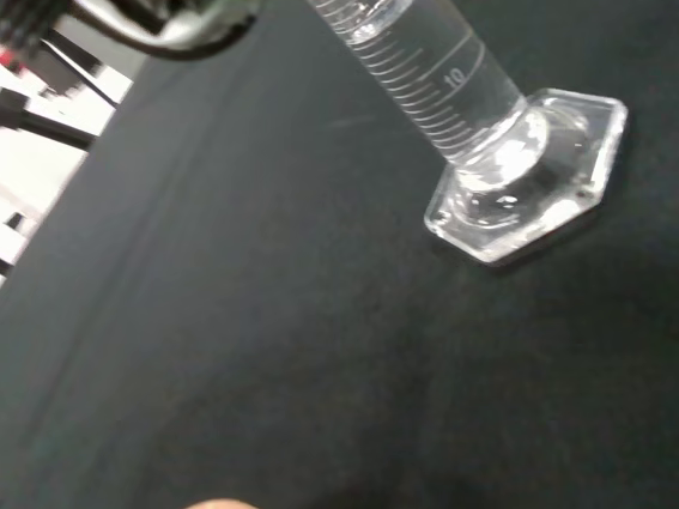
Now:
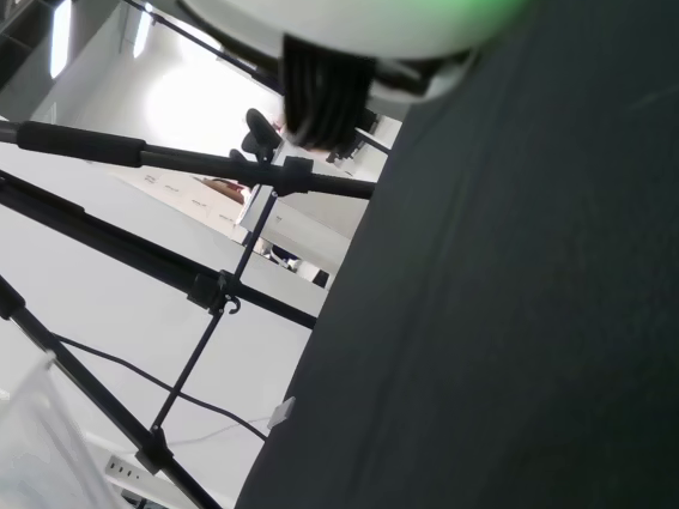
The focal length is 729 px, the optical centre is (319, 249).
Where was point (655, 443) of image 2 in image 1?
[299, 390]
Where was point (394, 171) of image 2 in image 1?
[117, 128]
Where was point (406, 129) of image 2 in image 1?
[135, 88]
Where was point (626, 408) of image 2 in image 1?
[284, 364]
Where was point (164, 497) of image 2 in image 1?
out of view
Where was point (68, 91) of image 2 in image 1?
out of view
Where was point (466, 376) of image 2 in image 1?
[160, 331]
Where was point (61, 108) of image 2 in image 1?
out of view
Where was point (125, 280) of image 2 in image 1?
out of view
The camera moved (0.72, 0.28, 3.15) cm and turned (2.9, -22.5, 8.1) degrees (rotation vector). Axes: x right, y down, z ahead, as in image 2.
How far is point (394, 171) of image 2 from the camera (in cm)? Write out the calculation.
Match in image 1: (117, 128)
Lens distortion: small
Corrected for the turn = (117, 128) rotated by (-2.9, 22.5, -8.1) degrees = (396, 178)
Shift in y = 178 - 171 = 7 px, too small to triangulate
Depth by eye: about 64.8 cm
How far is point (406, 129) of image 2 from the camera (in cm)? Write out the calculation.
Match in image 1: (135, 88)
Lens distortion: small
Corrected for the turn = (135, 88) rotated by (-2.9, 22.5, -8.1) degrees = (408, 137)
Shift in y = 137 - 129 = 8 px, too small to triangulate
Depth by eye: about 70.2 cm
